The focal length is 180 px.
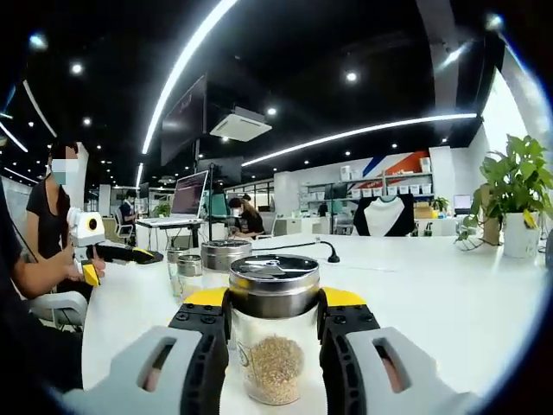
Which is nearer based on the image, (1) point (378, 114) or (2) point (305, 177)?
(1) point (378, 114)

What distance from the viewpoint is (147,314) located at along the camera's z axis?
0.188m

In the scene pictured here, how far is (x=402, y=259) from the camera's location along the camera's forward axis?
1.427 ft

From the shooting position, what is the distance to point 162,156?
1.000m

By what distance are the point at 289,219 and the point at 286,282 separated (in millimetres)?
3572

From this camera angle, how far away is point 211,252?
16.3 centimetres

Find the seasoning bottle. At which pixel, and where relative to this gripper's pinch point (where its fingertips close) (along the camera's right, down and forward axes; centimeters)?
(273, 332), offset (-1.2, 1.1, -4.7)

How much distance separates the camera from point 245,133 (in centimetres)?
343.7

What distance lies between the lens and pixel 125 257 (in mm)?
261

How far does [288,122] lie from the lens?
3.783m

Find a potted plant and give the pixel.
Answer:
[518, 194]

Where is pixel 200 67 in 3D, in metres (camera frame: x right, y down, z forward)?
(-1.090, -2.069, 1.933)

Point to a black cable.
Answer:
[298,246]

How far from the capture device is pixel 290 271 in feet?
0.307

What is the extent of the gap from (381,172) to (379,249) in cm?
474.1

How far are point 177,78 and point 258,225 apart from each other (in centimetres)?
225.0

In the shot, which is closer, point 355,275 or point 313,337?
point 313,337

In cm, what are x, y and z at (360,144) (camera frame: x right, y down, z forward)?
(247.9, -180.7, 464.3)

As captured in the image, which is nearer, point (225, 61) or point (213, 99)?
point (225, 61)

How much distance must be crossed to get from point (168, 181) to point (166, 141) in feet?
16.559
